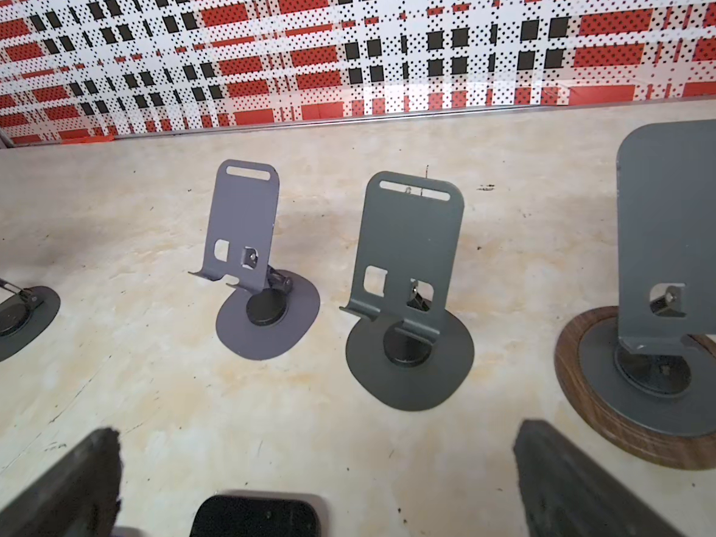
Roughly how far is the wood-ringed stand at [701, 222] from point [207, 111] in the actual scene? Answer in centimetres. 62.8
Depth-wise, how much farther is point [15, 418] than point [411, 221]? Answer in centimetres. 6.3
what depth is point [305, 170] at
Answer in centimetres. 47.2
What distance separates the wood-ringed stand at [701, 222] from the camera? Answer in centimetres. 20.1
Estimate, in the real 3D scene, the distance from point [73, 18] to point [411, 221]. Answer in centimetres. 63.4
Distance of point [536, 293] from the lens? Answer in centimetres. 31.6
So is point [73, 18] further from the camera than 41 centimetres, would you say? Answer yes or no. yes
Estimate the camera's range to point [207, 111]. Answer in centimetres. 63.1
